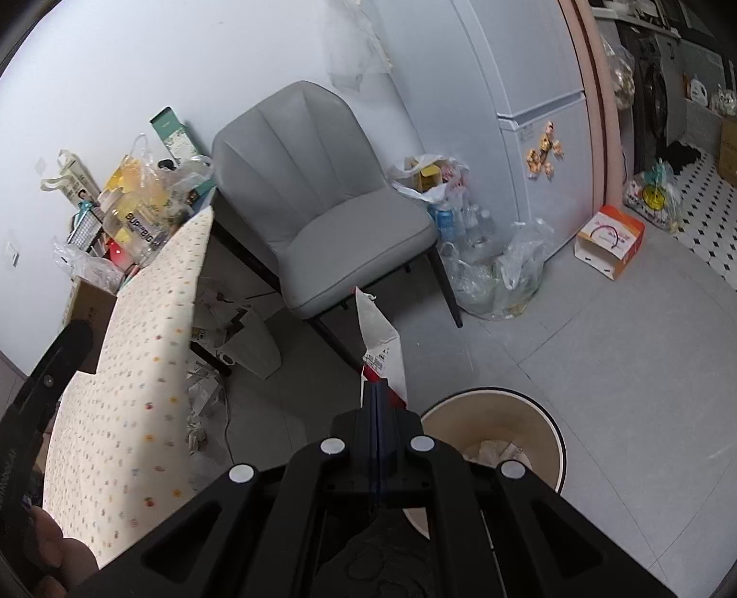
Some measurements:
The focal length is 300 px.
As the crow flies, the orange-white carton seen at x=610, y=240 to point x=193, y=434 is 77.4 inches.
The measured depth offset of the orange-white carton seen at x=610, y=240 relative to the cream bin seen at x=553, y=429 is 17.9 inches.
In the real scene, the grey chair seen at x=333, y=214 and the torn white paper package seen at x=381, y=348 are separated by 33.5 inches, point to point.
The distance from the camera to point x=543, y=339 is 31.4 inches.
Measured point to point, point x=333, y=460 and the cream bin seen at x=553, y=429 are 14.6 inches apart.
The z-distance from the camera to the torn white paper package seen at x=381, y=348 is 5.5 inches.
